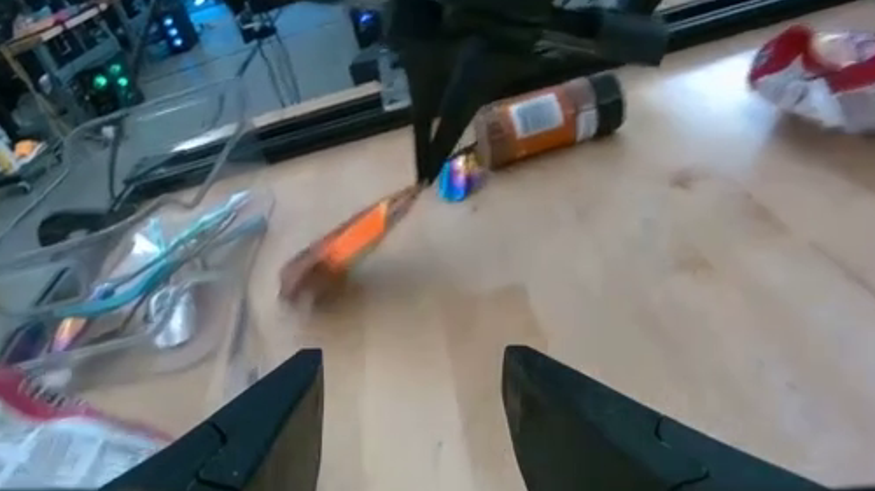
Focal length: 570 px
the bottle at pixel (x=555, y=117) span across (mm): 43
length (the bottle at pixel (x=555, y=117)) (mm): 105
